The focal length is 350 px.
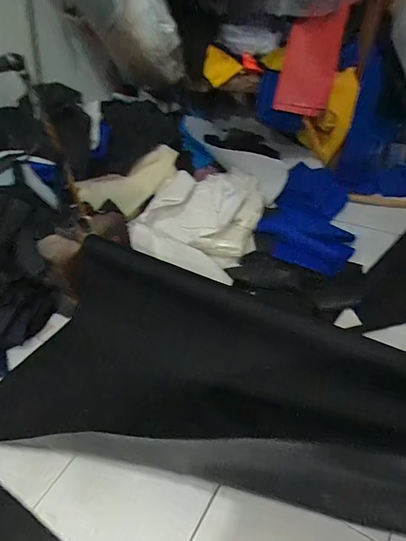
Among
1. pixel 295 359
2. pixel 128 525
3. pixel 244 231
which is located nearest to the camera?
pixel 128 525

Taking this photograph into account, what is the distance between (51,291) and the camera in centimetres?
140.9

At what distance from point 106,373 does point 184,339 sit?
1.129ft

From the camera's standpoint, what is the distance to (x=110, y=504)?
0.945 m

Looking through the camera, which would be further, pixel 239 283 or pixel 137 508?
pixel 239 283

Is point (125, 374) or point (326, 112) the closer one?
point (125, 374)

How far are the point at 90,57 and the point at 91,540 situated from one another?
6.849 ft

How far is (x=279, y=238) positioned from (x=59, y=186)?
0.988m

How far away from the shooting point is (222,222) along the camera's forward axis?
1601 mm

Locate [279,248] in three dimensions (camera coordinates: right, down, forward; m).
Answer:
(0.353, -0.103, 1.641)

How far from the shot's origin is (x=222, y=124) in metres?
2.016

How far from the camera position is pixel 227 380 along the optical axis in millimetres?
1396

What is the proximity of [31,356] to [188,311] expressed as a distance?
0.630m

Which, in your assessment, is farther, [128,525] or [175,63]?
[175,63]

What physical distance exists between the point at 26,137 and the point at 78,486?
1.337 meters

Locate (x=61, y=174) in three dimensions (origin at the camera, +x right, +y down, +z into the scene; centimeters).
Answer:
(-56.6, -38.5, 141.5)

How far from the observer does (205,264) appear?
1.540 metres

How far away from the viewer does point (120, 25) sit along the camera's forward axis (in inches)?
60.68

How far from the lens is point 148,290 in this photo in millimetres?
1364

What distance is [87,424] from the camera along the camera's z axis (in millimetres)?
1346

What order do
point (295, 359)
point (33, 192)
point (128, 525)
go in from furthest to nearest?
point (33, 192)
point (295, 359)
point (128, 525)

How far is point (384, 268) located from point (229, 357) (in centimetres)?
82.4

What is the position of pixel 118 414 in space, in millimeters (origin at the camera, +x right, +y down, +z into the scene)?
(-329, 558, 1373)
